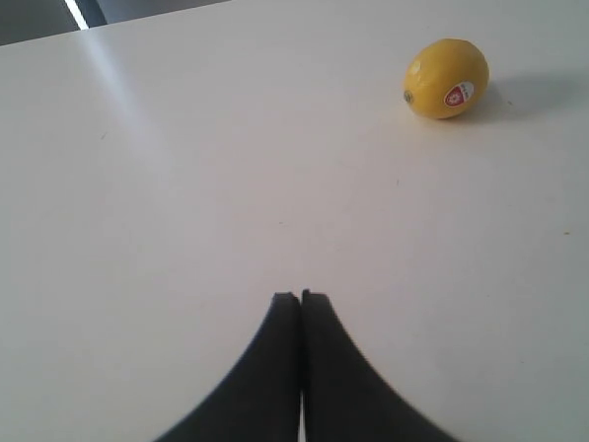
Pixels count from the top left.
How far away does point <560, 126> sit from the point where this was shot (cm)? 34.7 cm
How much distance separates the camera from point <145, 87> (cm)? 52.9 cm
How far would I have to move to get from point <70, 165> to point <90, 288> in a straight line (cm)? 16.5 cm
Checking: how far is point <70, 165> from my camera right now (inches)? 17.1 in
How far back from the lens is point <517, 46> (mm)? 439 mm
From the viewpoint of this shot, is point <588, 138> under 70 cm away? yes
